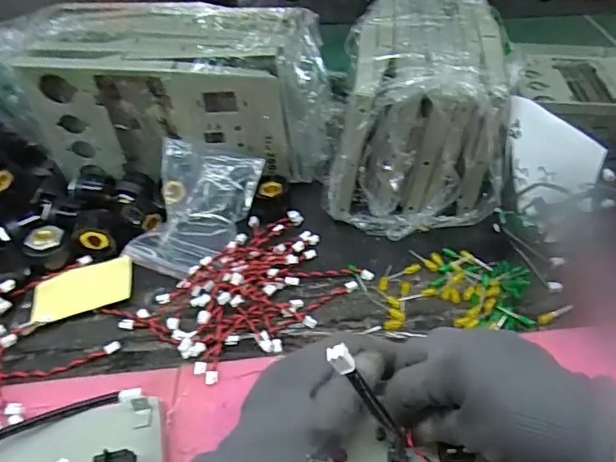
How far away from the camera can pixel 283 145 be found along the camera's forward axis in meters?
0.52

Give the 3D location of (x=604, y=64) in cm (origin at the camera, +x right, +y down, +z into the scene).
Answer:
(37.2, -21.0, 58.1)

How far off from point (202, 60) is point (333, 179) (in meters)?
0.16

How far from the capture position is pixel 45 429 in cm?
38.0

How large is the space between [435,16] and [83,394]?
473 millimetres

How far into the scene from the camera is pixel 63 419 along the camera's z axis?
383 mm

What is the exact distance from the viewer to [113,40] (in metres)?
0.51

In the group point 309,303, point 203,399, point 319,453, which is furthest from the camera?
point 309,303

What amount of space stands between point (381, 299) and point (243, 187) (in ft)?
0.61

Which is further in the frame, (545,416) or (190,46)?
(190,46)

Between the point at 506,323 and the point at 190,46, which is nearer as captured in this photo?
the point at 506,323

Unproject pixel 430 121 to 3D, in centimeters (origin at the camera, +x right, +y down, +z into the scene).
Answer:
(11.1, -9.9, 43.7)

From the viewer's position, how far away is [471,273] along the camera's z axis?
45.1 cm

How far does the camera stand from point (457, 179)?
1.436 ft

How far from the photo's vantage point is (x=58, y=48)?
1.683 ft

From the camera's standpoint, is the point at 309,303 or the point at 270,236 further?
the point at 270,236

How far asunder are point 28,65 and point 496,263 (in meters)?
0.46

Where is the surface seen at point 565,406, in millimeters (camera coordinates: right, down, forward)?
(135, 92, 245)

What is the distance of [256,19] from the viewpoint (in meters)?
0.52

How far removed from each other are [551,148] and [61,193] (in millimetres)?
507

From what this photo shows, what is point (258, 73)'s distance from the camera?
47.2cm

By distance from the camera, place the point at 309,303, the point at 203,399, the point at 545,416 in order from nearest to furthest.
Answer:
the point at 545,416
the point at 203,399
the point at 309,303

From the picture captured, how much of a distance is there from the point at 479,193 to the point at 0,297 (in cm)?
45.2
